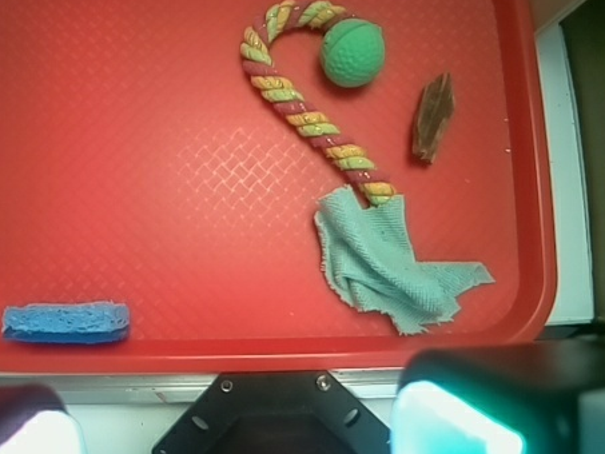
Query: Taking depth into account, what's the distance between point (130, 273) and point (67, 381)?
Result: roughly 8.1 cm
Query: What's the distance from my viewpoint to point (67, 381)?
Result: roughly 25.8 cm
Query: What's the distance from my viewpoint to point (476, 171)?
Result: roughly 31.6 cm
Query: distance from camera to point (413, 229)?
Result: roughly 30.4 cm
